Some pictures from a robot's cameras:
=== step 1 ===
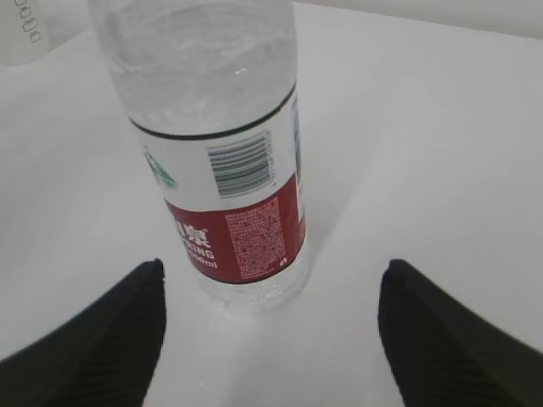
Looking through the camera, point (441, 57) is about 0.37 metres away.
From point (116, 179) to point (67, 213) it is 0.04 metres.
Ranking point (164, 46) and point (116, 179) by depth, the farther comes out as point (116, 179).
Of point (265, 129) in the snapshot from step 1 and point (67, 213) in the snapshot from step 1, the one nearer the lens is point (265, 129) in the snapshot from step 1.
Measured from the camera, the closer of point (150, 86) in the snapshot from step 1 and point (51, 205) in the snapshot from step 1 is point (150, 86) in the snapshot from step 1.
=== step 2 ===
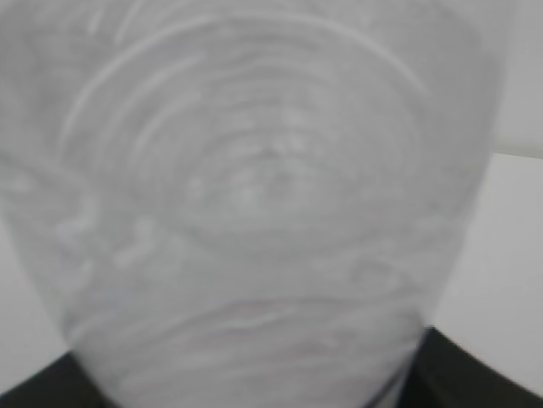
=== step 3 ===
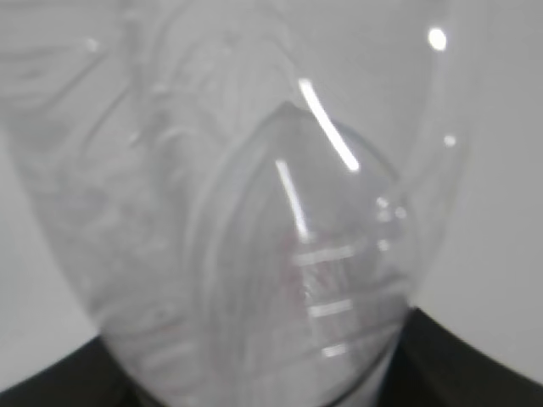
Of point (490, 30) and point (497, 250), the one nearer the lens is point (497, 250).
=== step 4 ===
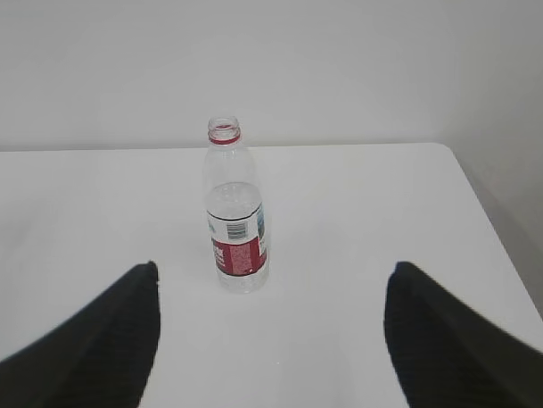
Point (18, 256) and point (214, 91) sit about 0.38 metres from each other.
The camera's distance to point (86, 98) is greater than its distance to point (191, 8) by 0.11 metres.
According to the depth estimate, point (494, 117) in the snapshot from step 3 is 0.32 metres from the camera.
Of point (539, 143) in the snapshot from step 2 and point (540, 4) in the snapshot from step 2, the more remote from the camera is point (539, 143) in the snapshot from step 2.
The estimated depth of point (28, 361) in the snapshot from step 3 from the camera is 0.29 metres.
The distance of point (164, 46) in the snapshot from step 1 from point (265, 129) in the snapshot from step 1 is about 0.04 metres.
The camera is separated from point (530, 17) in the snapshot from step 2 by 0.34 metres.
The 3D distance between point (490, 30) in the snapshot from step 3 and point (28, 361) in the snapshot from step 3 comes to 0.43 metres.
